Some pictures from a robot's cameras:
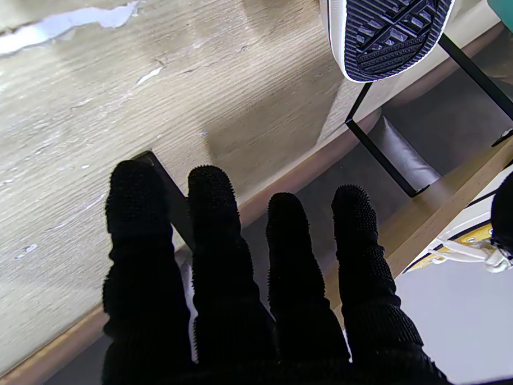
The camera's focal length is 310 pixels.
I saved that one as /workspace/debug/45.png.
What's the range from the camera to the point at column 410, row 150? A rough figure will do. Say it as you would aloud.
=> Fifty centimetres.
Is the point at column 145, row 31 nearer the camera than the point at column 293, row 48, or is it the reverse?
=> The point at column 145, row 31.
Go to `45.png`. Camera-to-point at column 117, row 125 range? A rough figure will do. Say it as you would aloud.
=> Seventeen centimetres.
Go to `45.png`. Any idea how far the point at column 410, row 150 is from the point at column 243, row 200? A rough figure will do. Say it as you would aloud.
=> Thirty centimetres.
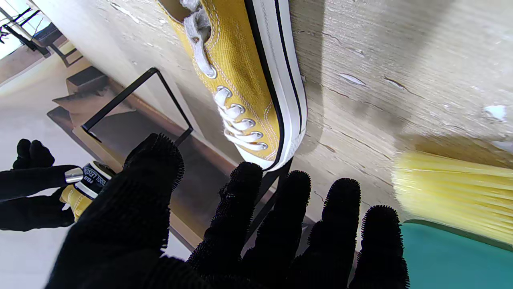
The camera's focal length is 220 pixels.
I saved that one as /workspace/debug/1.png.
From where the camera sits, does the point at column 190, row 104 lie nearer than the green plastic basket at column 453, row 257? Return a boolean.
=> False
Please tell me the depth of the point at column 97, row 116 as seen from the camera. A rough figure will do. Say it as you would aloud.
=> Thirty-four centimetres.
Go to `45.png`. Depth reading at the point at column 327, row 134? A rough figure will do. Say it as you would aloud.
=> Forty-four centimetres.
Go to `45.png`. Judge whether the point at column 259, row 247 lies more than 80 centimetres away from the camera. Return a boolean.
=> False
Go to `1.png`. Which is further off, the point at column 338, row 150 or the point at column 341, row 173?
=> The point at column 341, row 173.
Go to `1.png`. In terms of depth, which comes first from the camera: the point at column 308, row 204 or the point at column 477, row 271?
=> The point at column 477, row 271.
